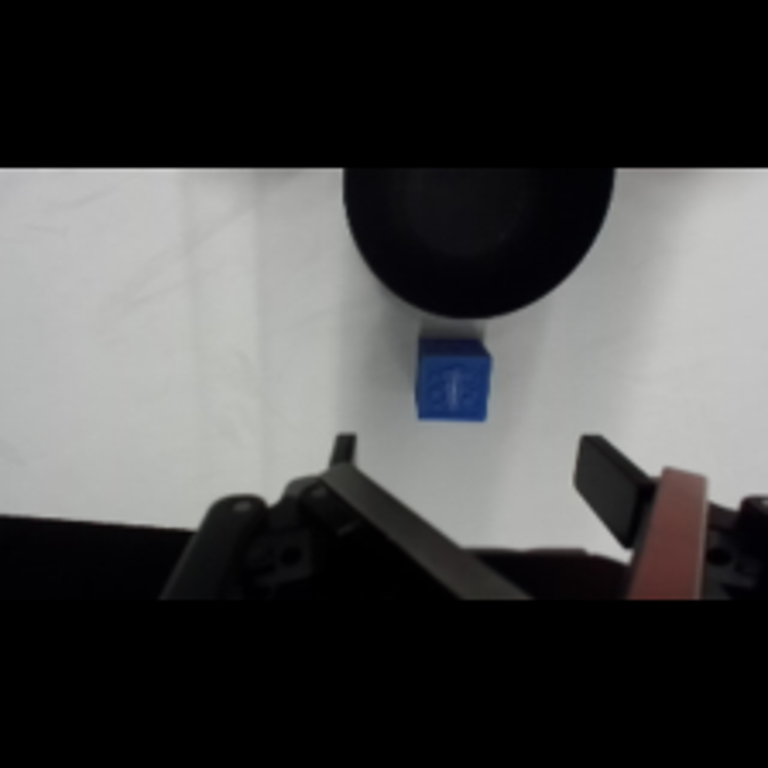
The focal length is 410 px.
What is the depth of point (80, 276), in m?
0.358
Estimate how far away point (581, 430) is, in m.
0.391
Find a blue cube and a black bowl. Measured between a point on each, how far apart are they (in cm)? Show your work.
Blue cube: at (457, 375), depth ≈ 32.5 cm
Black bowl: at (478, 238), depth ≈ 33.3 cm
Gap in the image plane ≈ 11.2 cm
Depth gap = 33.3 - 32.5 = 0.8 cm
Straight-line distance = √(gap in the image plane² + depth gap²) = √(11.2² + 0.8²) = 11.2 cm
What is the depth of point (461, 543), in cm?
44.1
